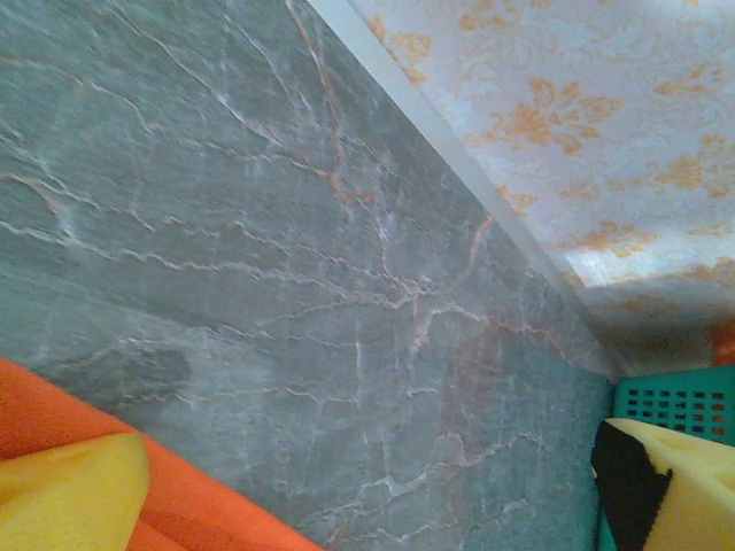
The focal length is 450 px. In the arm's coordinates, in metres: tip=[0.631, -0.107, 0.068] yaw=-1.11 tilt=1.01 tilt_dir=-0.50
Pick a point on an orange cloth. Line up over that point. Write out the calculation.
Orange cloth: at (192, 513)
Where the gripper would land: (231, 411)
Offset right in the image ~ -0.012 m
Offset up in the image ~ -0.023 m
Image right, in the arm's axes = (cos(yaw), sin(yaw)) = (cos(-1.11), sin(-1.11)) = (0.445, -0.896)
Image up, in the arm's axes = (-sin(yaw), cos(yaw)) = (0.896, 0.445)
Move = offset right * image right + offset up * image up = -0.012 * (0.445, -0.896) + (-0.023) * (0.896, 0.445) = (-0.026, 0.001) m
Goal = tip + move = (0.631, -0.107) + (-0.026, 0.001) = (0.605, -0.106) m
Length of the move = sqrt((-0.026)**2 + 0.001**2) = 0.026 m
Lined up already (within 0.02 m)? 0.026 >= 0.02, so no
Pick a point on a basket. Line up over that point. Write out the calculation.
Basket: at (693, 402)
Where the gripper would land: (231, 411)
Offset right in the image ~ 0.426 m
Offset up in the image ~ -0.066 m
Image right, in the arm's axes = (cos(yaw), sin(yaw)) = (cos(-1.11), sin(-1.11)) = (0.445, -0.896)
Image up, in the arm's axes = (-sin(yaw), cos(yaw)) = (0.896, 0.445)
Move = offset right * image right + offset up * image up = 0.426 * (0.445, -0.896) + (-0.066) * (0.896, 0.445) = (0.130, -0.411) m
Goal = tip + move = (0.631, -0.107) + (0.130, -0.411) = (0.761, -0.518) m
Length of the move = sqrt(0.130**2 + (-0.411)**2) = 0.431 m
Lined up already (within 0.02 m)? 0.431 >= 0.02, so no
